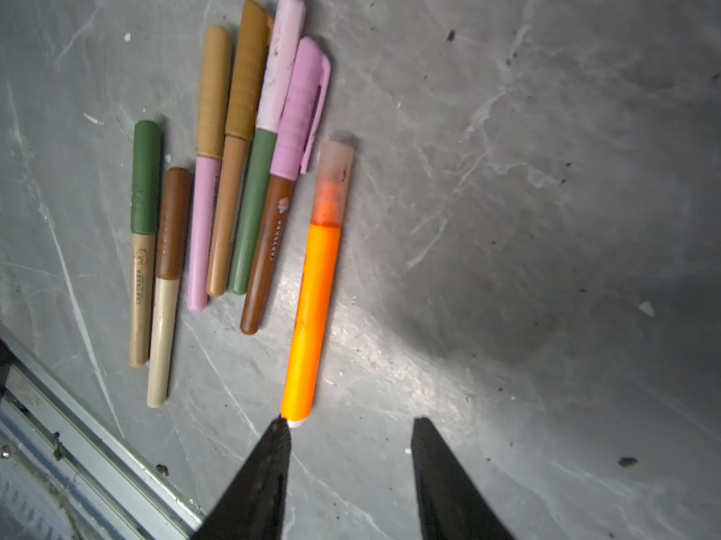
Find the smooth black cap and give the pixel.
I don't see a smooth black cap.
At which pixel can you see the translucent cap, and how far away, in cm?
(335, 182), 14 cm
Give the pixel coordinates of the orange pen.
(315, 304)
